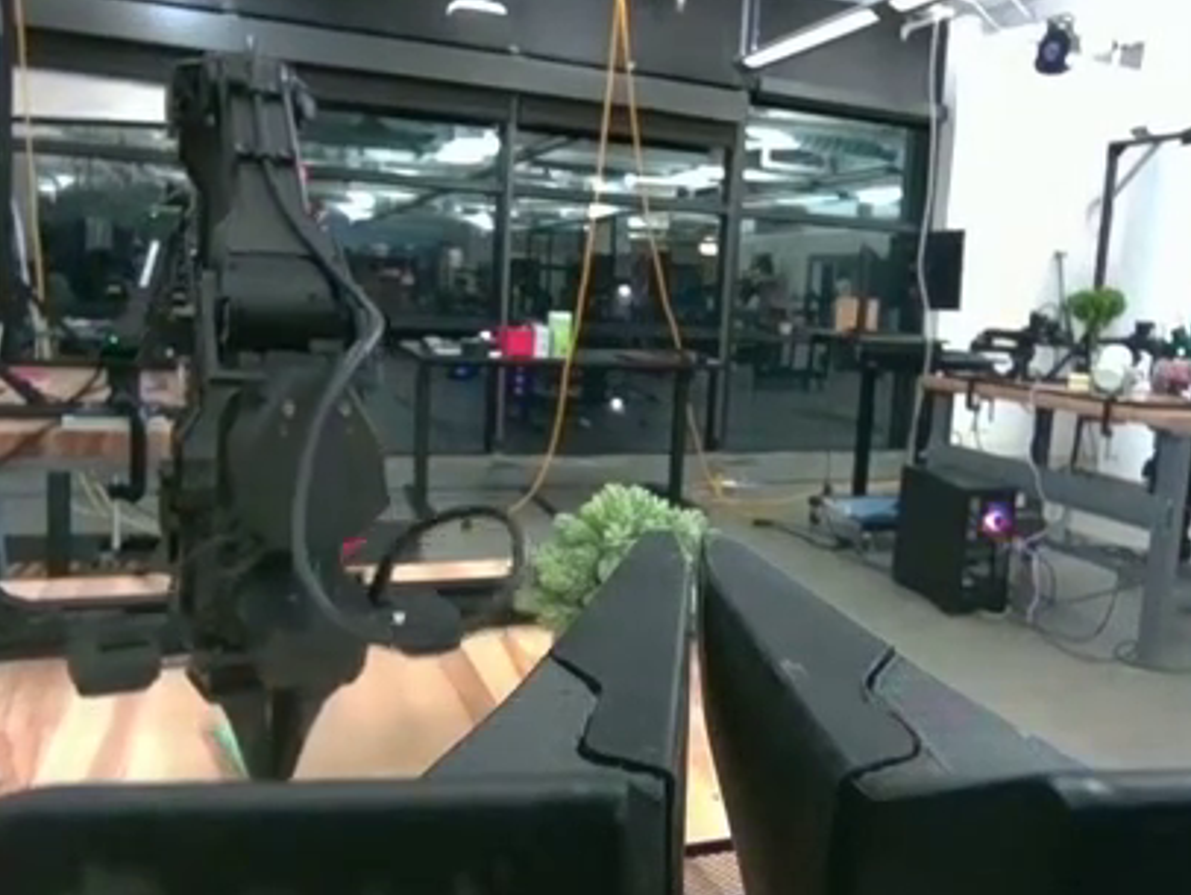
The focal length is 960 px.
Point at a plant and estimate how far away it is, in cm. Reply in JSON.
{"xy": [570, 559], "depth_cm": 60.2}
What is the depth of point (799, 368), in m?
5.44
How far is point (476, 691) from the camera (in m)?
0.65
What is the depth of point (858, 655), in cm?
7.5
